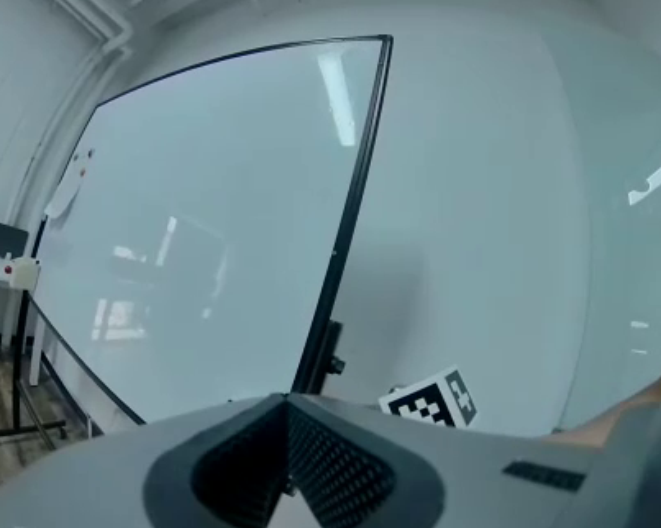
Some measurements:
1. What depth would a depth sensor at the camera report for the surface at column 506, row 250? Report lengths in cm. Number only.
68.9
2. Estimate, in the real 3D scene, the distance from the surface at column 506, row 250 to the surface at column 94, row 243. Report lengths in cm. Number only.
113.9
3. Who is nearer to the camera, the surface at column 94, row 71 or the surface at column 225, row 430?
surface at column 225, row 430
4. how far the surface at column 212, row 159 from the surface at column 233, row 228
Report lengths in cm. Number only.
16.9
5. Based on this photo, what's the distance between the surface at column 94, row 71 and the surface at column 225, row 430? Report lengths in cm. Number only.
277.3
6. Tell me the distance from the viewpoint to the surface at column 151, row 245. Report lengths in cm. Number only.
41.9
